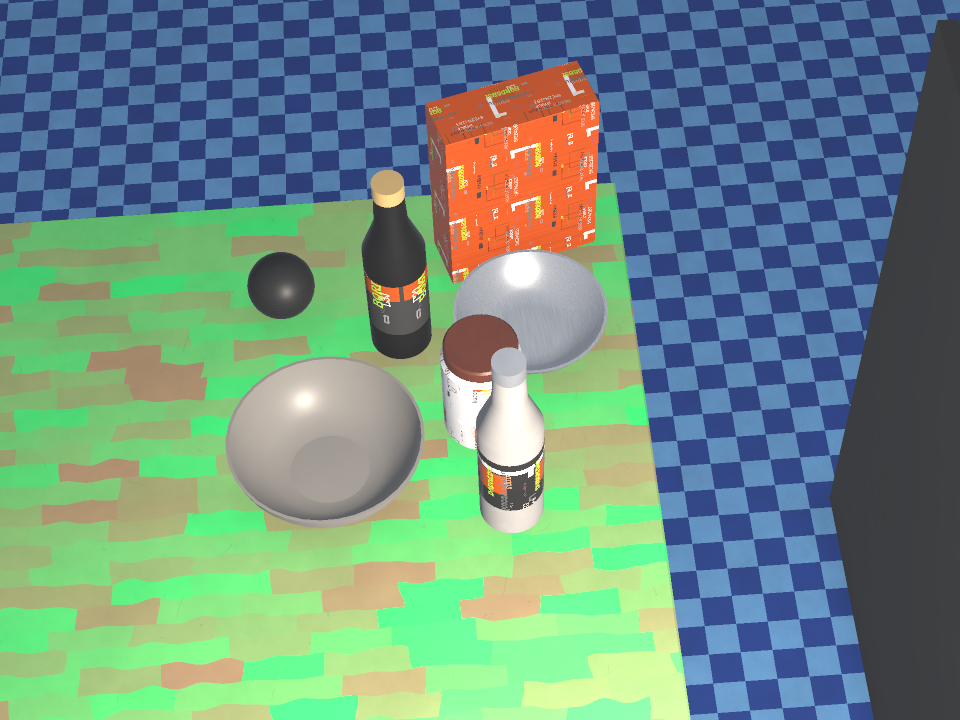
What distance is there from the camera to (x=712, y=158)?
3.011 meters

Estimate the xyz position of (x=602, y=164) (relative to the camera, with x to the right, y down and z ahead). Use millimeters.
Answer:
(185, -295, 3010)

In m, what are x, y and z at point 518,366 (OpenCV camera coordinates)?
(0.032, 0.005, 1.669)

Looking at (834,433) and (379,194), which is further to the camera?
(834,433)

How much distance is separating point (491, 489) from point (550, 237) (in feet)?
1.079

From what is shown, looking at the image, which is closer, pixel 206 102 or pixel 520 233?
pixel 520 233

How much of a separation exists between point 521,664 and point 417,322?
357 mm

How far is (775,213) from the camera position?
2.946 metres

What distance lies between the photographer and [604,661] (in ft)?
5.789

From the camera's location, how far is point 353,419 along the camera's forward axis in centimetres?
190.9

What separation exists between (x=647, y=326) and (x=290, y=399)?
1022 mm

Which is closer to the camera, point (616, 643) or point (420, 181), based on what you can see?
point (616, 643)

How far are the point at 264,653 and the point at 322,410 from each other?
0.255m

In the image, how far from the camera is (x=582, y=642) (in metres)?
1.776

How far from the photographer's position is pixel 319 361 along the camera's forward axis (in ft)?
6.209

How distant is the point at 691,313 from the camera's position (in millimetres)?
2843

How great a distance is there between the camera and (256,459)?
1.873 meters
